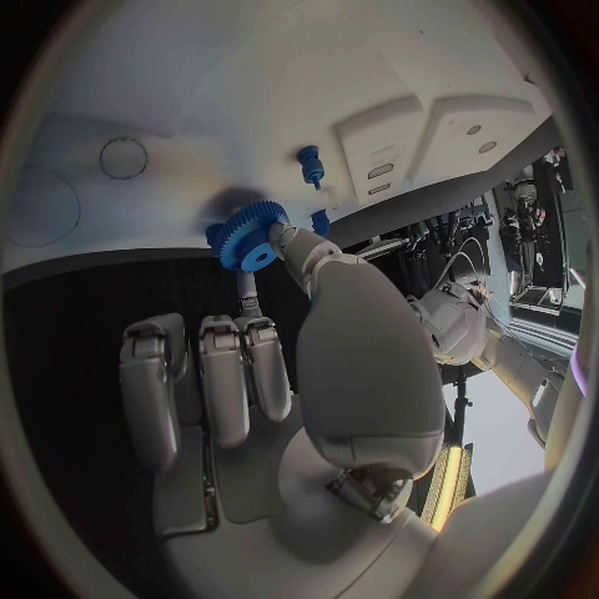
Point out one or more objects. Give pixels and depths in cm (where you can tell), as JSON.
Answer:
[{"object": "small blue peg", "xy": [310, 161], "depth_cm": 9.0}, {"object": "board", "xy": [189, 75]}, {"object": "gear", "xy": [250, 232]}]

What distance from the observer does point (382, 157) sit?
9.8cm

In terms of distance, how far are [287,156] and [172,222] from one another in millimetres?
94

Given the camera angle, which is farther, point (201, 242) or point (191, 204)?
point (201, 242)

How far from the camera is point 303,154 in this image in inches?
3.53

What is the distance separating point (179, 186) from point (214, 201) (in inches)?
1.26

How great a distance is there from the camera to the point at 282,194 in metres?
0.133

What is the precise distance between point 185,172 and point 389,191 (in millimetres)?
198

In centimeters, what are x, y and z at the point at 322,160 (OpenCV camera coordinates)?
(2.0, -7.8, 10.3)

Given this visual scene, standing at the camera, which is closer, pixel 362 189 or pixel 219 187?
pixel 219 187

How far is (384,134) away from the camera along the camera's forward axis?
0.249 ft

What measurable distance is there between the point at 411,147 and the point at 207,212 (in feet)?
0.541

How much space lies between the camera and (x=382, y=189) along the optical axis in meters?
0.151

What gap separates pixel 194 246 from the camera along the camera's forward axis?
0.162m

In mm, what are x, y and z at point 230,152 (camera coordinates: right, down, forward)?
(-34, -62, 73)

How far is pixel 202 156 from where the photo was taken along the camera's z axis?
0.220ft

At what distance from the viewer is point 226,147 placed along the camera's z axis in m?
0.069
